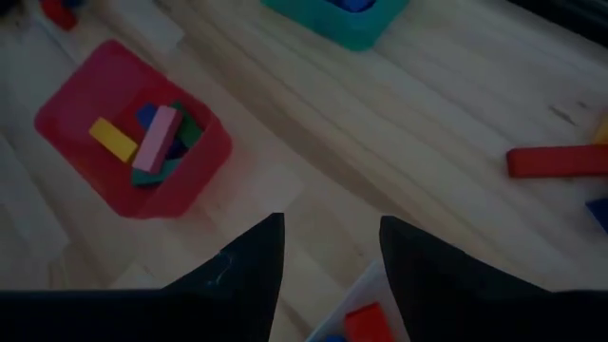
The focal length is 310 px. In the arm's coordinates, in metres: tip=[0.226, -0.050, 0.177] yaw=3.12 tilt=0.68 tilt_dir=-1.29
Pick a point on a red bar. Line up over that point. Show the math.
Red bar: pixel (556, 161)
Going straight down, the gripper lands at: (365, 248)
Error right in the image ≈ 0.165 m
Error up in the image ≈ 0.072 m
Image right, in the arm's axes = (cos(yaw), sin(yaw)) = (cos(3.12), sin(3.12)) = (-1.000, 0.022)
Image up, in the arm's axes = (-sin(yaw), cos(yaw)) = (-0.022, -1.000)
Move = error right × image right + error up × image up = 0.165 × (-1.000, 0.022) + 0.072 × (-0.022, -1.000) = (-0.167, -0.068) m
Target = tip + move = (0.226, -0.050) + (-0.167, -0.068) = (0.059, -0.118) m
Length of the move = √((-0.167)² + (-0.068)²) = 0.180 m
Lined up before moving (within 0.02 m)? 0.180 ≥ 0.02, so no
